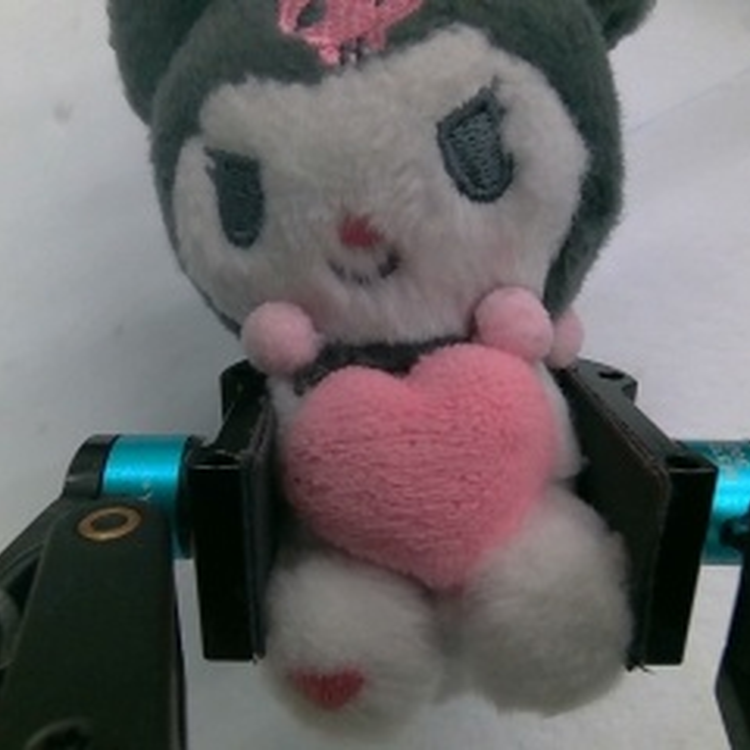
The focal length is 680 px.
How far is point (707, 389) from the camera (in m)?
0.158
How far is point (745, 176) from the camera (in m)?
0.173
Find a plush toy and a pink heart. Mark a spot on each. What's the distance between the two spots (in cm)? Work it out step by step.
Plush toy: pixel (385, 132), depth: about 6.2 cm
Pink heart: pixel (417, 451), depth: about 6.5 cm
Difference in the image plane: about 3.0 cm
Depth difference = 6.5 - 6.2 = 0.3 cm
Distance = sqrt(difference in the image plane^2 + depth difference^2) = sqrt(3.0^2 + 0.3^2) = 3.0 cm
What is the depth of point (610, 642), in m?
0.068
